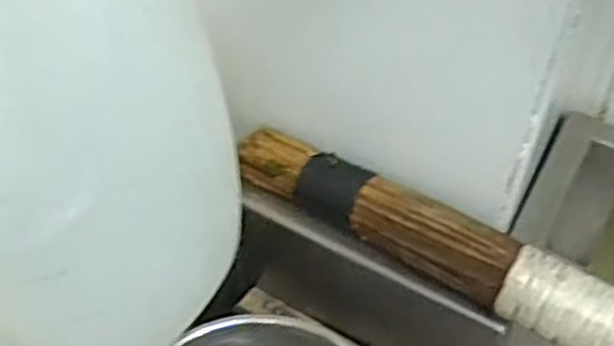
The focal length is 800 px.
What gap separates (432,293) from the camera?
0.521m

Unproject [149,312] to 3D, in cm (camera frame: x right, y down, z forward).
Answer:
(-8.9, 7.9, 46.2)

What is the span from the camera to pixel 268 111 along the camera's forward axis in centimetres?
57.0

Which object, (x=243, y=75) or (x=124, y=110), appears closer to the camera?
(x=124, y=110)

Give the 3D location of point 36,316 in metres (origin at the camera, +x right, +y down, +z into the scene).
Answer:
(-0.130, 0.069, 0.396)

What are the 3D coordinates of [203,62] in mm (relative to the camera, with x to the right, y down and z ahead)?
(-56, -60, 433)

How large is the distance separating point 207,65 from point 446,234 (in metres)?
0.180

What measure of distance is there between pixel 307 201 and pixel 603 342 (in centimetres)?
21.5

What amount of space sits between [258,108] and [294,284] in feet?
0.478

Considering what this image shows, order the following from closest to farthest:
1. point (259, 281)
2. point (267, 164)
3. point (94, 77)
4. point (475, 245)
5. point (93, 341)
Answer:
point (94, 77), point (93, 341), point (475, 245), point (267, 164), point (259, 281)

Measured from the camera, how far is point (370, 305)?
0.624 m

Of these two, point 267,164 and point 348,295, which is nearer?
point 267,164

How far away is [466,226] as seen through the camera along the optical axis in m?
0.497

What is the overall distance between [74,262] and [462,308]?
0.247 m

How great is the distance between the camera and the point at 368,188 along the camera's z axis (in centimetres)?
52.5

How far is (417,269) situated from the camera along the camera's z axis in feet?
1.694

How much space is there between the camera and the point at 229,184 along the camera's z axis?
19.15 inches

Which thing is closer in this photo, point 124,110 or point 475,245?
point 124,110

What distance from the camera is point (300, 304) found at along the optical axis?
0.620 m

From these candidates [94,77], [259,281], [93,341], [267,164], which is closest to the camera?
[94,77]

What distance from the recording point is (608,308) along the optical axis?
1.504 feet

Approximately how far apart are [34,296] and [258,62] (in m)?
0.234

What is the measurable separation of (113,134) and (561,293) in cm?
27.1
